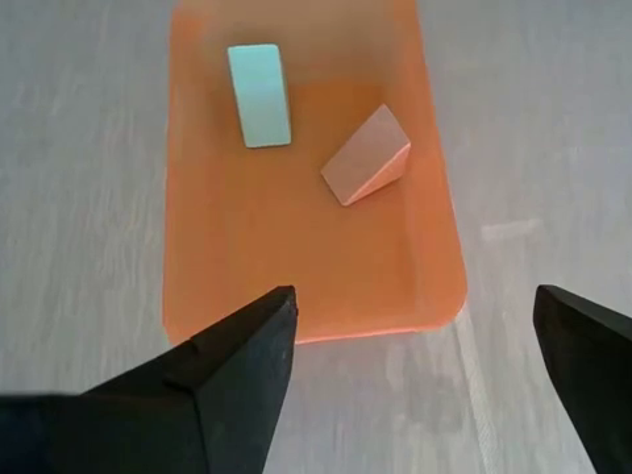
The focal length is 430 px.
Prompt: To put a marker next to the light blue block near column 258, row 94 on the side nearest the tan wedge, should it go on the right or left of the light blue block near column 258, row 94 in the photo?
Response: Right

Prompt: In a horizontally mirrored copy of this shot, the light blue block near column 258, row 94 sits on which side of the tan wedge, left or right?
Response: Right

